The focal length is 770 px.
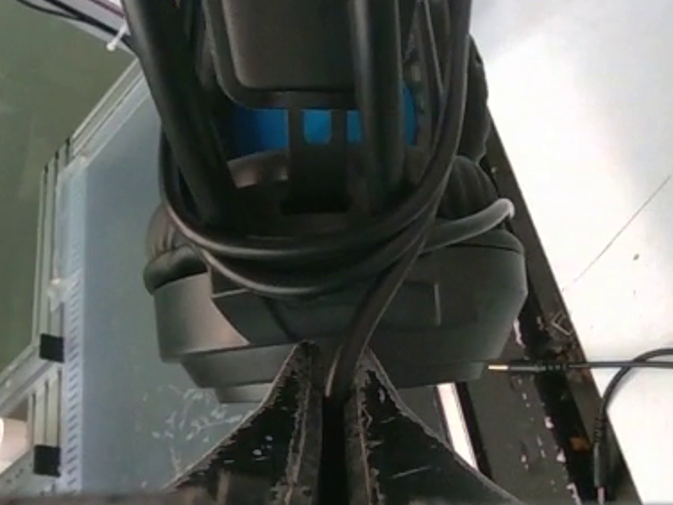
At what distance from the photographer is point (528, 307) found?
403mm

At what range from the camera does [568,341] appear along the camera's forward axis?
0.381m

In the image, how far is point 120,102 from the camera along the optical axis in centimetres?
88.3

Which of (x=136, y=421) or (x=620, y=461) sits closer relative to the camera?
(x=620, y=461)

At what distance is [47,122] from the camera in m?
1.350

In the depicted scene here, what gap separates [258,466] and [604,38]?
1.284ft

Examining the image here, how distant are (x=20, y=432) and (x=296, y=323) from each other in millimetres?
757

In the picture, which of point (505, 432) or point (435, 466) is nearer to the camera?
point (435, 466)

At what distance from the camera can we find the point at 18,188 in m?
1.405

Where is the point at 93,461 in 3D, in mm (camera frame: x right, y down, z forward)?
(-218, 188, 689)

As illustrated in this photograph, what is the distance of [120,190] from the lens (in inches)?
32.10

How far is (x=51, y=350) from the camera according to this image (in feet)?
2.613

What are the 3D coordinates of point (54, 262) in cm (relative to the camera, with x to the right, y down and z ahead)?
(-32.5, 1.2, 88.8)

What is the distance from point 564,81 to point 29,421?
0.661 m

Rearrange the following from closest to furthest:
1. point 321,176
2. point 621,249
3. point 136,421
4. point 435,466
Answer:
point 435,466, point 321,176, point 621,249, point 136,421

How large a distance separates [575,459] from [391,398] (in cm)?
28.2

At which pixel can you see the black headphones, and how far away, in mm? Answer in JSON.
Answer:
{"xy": [333, 260], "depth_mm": 139}

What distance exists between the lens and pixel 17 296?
1544mm
